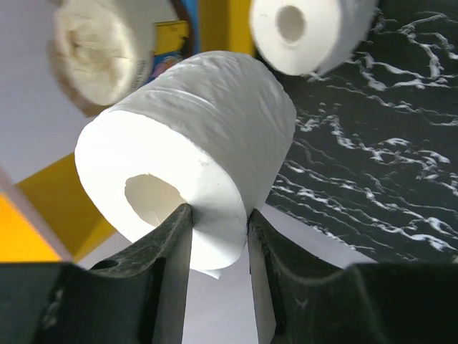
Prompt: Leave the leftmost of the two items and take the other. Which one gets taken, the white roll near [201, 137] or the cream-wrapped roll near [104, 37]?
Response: the white roll

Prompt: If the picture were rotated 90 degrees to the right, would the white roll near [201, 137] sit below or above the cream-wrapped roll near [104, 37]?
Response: below

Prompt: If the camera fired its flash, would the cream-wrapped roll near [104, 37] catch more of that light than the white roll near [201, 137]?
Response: no

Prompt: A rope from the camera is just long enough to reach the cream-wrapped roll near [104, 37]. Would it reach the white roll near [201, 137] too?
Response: yes

